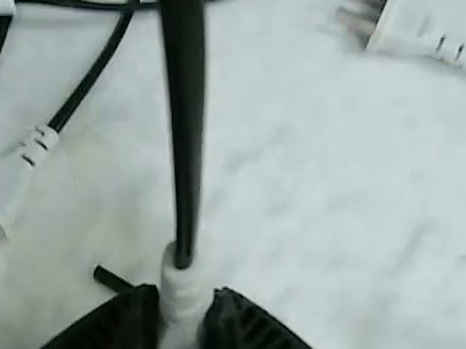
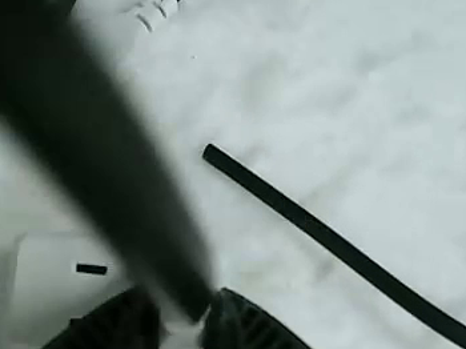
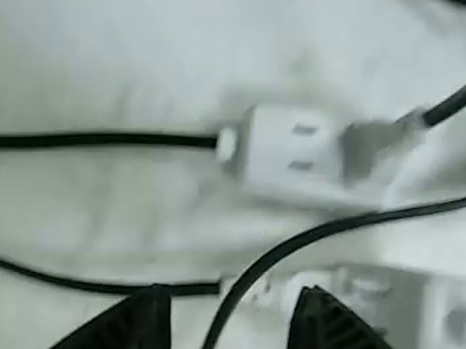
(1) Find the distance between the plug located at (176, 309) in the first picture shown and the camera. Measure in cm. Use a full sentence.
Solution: Relative to the camera, the plug located at (176, 309) in the first picture shown sits at a depth of 12.3 cm.
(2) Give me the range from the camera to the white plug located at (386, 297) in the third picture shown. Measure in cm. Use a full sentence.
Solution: The distance from the camera to the white plug located at (386, 297) in the third picture shown is 19.8 cm.
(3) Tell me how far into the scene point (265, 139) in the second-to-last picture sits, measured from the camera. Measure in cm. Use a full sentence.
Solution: As far as I can tell, point (265, 139) in the second-to-last picture is 18.0 cm from the camera.
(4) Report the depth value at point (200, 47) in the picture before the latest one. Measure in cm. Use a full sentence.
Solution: The depth of point (200, 47) in the picture before the latest one is 19.0 cm.
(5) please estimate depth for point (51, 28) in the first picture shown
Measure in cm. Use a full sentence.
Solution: The camera depth at point (51, 28) in the first picture shown is 22.9 cm.
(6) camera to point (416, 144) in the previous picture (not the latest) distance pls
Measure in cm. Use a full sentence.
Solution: The camera depth at point (416, 144) in the previous picture (not the latest) is 18.5 cm.
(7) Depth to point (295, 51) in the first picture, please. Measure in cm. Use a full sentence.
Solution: Point (295, 51) in the first picture lies at roughly 23.4 cm from the camera.
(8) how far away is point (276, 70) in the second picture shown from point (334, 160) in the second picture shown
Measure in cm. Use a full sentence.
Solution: Going straight from point (334, 160) in the second picture shown to point (276, 70) in the second picture shown covers 3.4 cm.
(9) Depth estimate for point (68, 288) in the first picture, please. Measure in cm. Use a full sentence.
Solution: The distance from the camera to point (68, 288) in the first picture is 18.3 cm.
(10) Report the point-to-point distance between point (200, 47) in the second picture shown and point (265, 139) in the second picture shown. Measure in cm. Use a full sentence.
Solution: The distance from point (200, 47) in the second picture shown to point (265, 139) in the second picture shown is 3.6 cm.
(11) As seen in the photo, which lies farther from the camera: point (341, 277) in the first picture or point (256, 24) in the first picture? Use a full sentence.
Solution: Ranking point (341, 277) in the first picture and point (256, 24) in the first picture by depth, the farther comes out as point (256, 24) in the first picture.
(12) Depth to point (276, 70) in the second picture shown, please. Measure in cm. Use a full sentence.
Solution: In camera coordinates, point (276, 70) in the second picture shown has a depth of 19.0 cm.
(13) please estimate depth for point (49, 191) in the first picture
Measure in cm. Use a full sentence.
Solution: Relative to the camera, point (49, 191) in the first picture sits at a depth of 19.8 cm.
